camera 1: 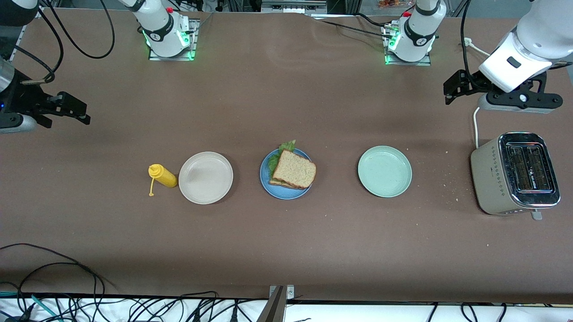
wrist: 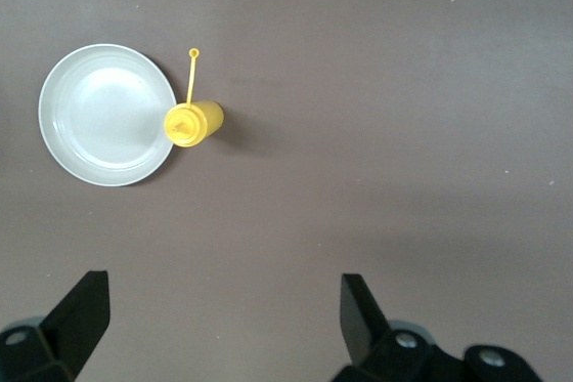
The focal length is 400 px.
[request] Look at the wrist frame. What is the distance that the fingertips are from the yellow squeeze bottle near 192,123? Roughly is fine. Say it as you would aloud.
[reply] twenty-eight centimetres
